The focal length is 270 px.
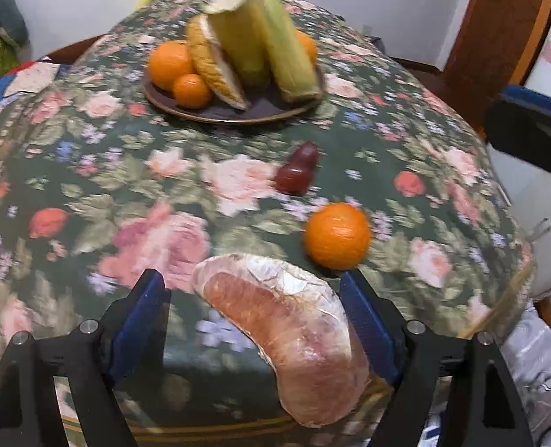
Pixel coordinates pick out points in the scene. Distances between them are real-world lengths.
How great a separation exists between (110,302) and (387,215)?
180 millimetres

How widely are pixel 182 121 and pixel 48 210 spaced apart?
0.441 feet

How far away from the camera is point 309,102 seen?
220 millimetres

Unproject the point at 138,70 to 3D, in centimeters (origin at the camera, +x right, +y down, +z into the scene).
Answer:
(-15.7, -17.7, 24.3)

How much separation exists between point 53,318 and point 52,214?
0.231 feet

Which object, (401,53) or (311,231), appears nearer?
(311,231)

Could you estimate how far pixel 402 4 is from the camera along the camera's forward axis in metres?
1.21

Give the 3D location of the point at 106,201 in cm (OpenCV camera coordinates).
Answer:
(-11.0, -1.3, 14.8)

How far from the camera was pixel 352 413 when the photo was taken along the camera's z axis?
0.10m

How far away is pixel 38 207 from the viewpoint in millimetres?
128

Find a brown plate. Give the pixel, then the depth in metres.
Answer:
(225, 113), 0.214 metres

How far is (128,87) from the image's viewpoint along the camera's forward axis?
0.22 meters

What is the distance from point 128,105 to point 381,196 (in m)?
0.24

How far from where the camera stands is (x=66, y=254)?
0.389 ft

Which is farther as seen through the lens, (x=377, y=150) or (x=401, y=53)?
(x=401, y=53)

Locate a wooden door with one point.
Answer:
(512, 10)

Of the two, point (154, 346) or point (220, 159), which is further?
point (220, 159)

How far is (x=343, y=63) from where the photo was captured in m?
0.31

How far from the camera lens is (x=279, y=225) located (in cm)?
15.9

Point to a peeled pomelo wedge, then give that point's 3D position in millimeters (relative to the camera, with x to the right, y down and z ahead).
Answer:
[290, 334], at (7, 48, 108)

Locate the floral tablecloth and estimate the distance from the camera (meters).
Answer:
(77, 200), 0.143 meters
